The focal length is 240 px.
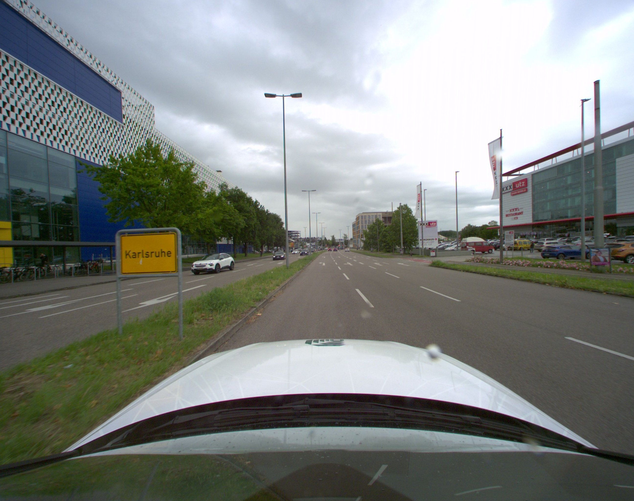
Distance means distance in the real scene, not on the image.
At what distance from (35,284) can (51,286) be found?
1.67 meters

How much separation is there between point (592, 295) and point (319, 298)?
888 centimetres

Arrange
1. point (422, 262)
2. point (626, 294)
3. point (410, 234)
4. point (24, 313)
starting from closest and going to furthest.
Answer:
point (24, 313), point (626, 294), point (422, 262), point (410, 234)

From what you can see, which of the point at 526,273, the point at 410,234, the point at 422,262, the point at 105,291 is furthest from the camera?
the point at 410,234

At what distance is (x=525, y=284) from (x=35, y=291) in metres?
22.7

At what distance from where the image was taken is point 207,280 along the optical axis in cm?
1251

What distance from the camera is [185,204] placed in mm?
28535

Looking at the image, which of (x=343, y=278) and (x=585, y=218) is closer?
(x=343, y=278)

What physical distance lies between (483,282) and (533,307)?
4920 mm

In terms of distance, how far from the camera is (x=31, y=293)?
1140 cm

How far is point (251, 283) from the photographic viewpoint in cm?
962

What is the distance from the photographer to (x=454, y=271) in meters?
16.1

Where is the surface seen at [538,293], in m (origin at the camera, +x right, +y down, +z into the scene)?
(7.44, 1.50, 8.12)

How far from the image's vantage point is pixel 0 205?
116 ft

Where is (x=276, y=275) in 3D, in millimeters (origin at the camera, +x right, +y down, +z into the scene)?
(-2286, 1350, 12153)

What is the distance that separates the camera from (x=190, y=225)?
31.8 m

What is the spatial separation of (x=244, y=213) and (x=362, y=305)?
45190mm

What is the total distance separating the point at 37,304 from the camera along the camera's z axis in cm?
805

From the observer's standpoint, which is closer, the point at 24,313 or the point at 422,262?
the point at 24,313

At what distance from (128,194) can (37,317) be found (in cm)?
2696

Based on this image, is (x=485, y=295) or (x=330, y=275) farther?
(x=330, y=275)

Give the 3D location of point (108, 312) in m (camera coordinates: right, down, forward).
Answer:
(-5.48, 1.59, 6.09)

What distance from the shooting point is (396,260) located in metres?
32.4
